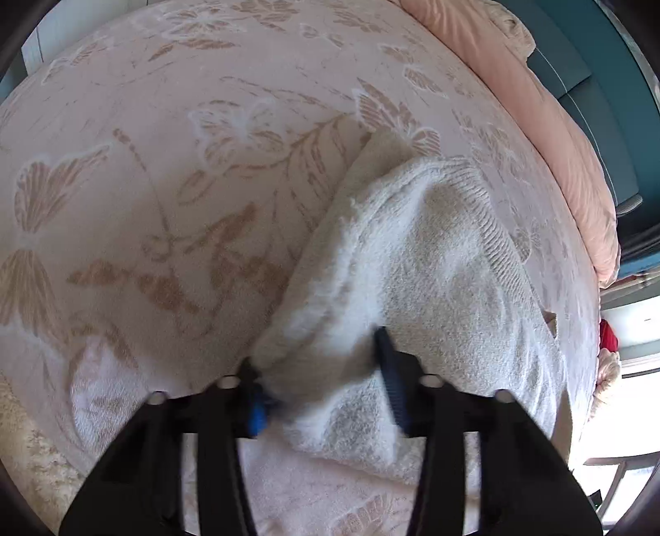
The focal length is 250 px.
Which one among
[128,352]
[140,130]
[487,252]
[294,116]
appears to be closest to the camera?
[128,352]

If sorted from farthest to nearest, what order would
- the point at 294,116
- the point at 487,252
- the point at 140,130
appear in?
the point at 487,252 → the point at 294,116 → the point at 140,130

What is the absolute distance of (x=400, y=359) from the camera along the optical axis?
9.3 centimetres

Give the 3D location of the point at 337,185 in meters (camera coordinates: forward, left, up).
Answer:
(0.163, -0.005, 0.055)

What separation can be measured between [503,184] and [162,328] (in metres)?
0.431

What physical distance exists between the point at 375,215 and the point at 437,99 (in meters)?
0.285

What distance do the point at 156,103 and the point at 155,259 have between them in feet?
0.372

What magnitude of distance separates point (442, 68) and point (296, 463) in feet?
1.998

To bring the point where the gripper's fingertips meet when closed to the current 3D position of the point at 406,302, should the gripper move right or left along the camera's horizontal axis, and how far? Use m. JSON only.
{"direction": "right", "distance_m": 0.048}

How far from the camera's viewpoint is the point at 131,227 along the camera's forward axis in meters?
0.100

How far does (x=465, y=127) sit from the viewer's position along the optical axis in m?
0.297

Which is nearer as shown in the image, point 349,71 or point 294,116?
point 294,116

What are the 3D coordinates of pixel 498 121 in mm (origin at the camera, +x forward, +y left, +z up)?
(412, -385, 336)

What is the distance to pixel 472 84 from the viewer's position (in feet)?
1.366

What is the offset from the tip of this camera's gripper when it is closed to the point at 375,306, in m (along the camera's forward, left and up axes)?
(0.008, -0.026, 0.013)

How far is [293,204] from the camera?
0.477 ft

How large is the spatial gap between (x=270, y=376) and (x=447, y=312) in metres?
0.125

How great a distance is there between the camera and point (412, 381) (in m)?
0.079

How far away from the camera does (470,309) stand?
0.173m

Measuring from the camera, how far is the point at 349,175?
164 millimetres

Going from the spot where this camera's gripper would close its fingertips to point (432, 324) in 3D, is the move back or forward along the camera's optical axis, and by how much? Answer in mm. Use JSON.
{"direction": "forward", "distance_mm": 26}

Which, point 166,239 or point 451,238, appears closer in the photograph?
point 166,239

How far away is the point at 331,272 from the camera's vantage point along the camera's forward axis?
0.388 feet

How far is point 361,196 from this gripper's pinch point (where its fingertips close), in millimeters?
80

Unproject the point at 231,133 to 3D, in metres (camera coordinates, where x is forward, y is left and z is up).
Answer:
(0.136, 0.062, 0.085)

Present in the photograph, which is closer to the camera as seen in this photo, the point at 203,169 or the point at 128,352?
the point at 128,352

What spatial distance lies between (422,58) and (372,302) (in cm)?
46.0
